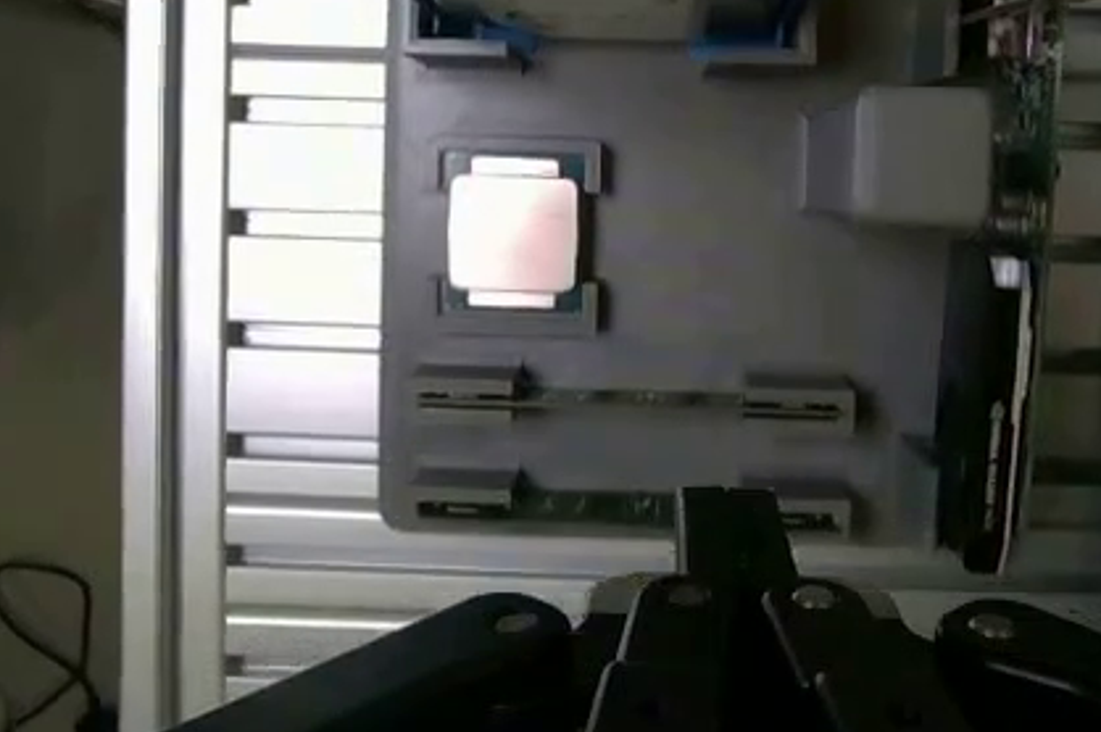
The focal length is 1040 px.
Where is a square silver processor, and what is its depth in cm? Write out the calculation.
Position in the image: (509, 219)
Edge pixels: (513, 175), (513, 306)
Span in pixels = 306 - 175 = 131 px
Actual span ≈ 4.3 cm
Distance = focal length × actual span / span in pixels = 1040 × 4.3 / 131 = 34.1 cm
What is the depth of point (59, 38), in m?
1.207
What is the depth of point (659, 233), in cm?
35.3
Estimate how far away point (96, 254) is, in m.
1.220
